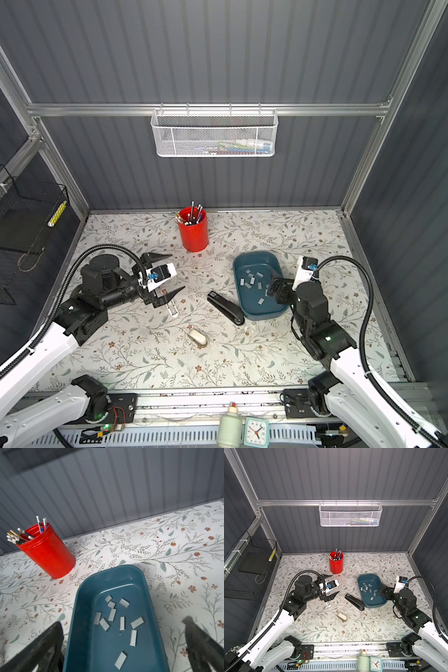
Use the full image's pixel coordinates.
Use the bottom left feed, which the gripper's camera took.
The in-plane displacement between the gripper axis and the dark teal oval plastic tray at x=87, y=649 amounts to 0.074 m to the left and 0.191 m down.
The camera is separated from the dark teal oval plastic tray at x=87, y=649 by 0.260 m.
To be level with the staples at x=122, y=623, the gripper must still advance 0.129 m.
